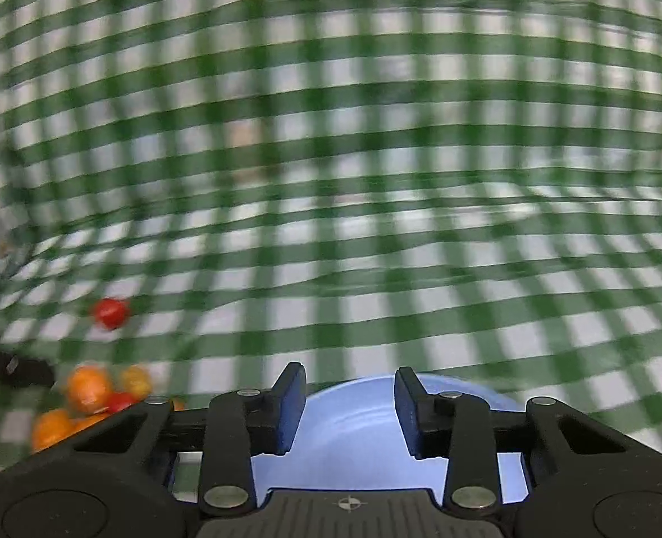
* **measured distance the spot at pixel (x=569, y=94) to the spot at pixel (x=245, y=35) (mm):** 364
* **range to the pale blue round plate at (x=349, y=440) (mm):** 212
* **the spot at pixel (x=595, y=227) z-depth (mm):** 357
